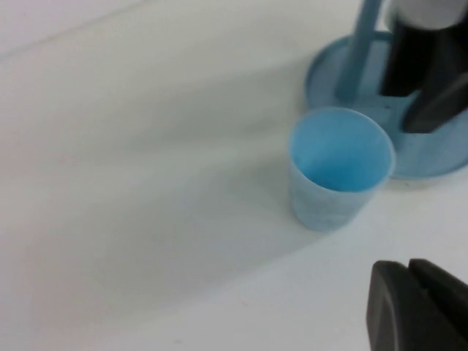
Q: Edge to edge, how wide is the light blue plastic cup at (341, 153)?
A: 3.8 inches
